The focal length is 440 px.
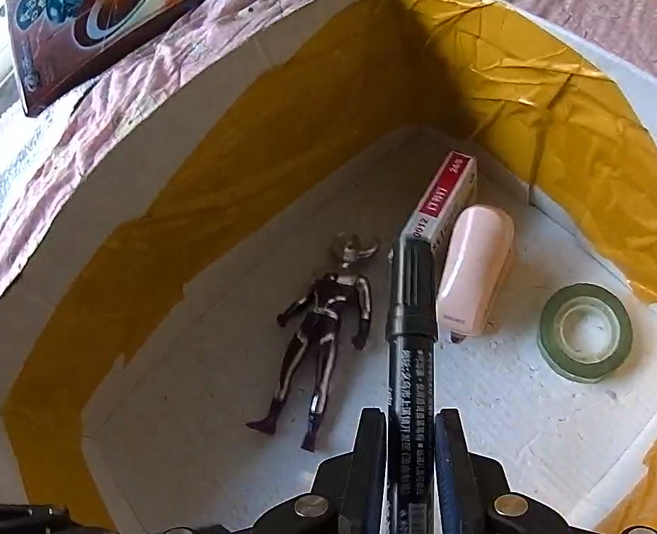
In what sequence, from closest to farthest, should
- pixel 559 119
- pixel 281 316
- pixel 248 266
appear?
pixel 559 119
pixel 281 316
pixel 248 266

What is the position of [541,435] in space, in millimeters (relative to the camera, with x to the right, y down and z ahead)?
(95, 76, 170)

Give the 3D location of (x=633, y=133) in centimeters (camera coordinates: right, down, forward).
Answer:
(10.7, -5.2, 12.4)

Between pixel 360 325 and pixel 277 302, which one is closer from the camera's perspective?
pixel 360 325

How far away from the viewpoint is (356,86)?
0.716 feet

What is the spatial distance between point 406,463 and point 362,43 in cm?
18.9

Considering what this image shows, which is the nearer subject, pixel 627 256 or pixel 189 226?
pixel 627 256

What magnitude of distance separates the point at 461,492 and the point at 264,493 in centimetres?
15.2

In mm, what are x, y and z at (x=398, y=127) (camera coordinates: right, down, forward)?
(41, -87, 258)

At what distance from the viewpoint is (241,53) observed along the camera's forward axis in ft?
0.563

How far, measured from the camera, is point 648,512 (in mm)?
87

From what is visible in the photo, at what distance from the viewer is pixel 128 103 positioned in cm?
40.9

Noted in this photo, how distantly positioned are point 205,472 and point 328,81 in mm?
213

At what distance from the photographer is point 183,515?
0.206 meters

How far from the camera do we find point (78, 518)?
0.571 feet

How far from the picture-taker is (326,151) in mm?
240

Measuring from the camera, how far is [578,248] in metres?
0.199

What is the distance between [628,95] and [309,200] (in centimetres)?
18.0

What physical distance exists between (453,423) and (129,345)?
0.196 meters

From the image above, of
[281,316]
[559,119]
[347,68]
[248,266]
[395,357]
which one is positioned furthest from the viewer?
[248,266]

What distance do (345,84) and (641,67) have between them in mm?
238

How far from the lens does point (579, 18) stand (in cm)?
28.8
